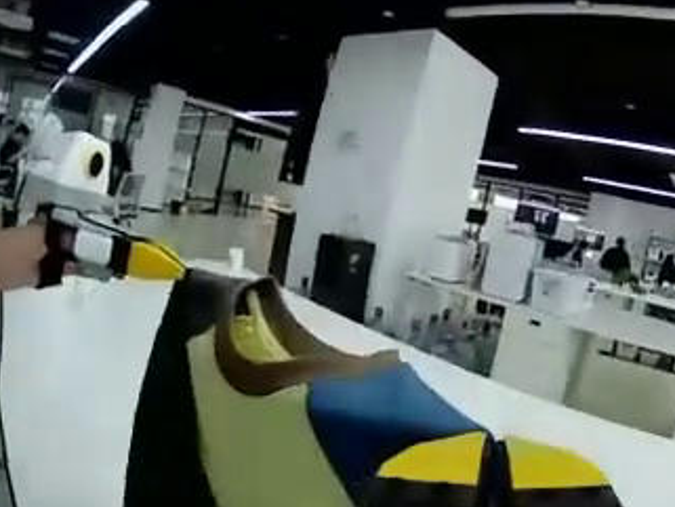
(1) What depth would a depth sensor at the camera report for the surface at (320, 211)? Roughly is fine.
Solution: 11 feet
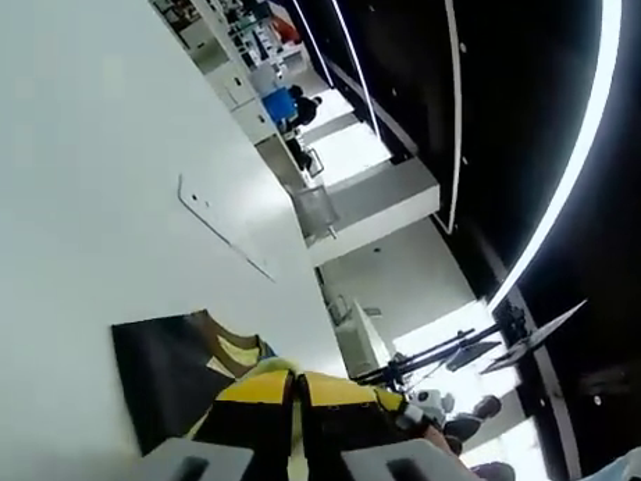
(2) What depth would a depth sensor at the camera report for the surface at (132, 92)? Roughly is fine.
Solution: 1 foot
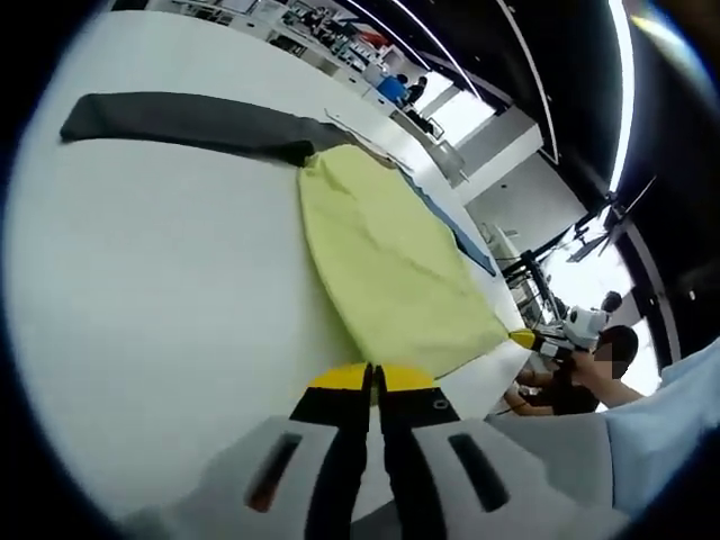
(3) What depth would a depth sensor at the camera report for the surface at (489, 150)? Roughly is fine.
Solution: 11 feet
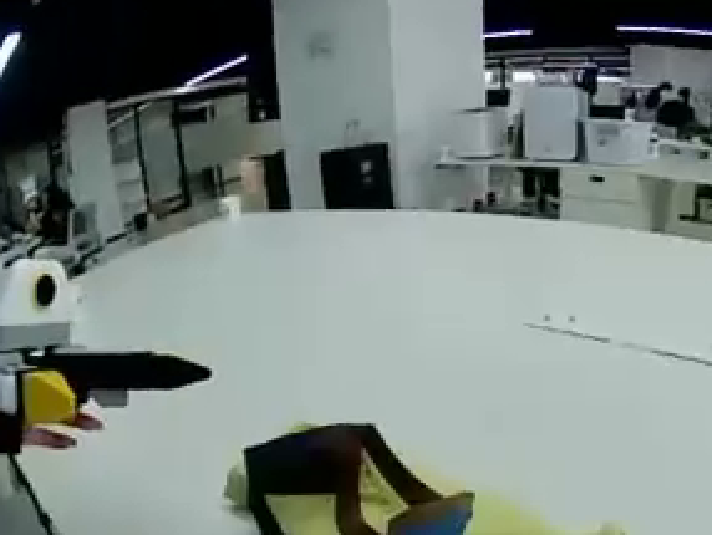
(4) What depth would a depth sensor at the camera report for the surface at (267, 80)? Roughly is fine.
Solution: 12 feet
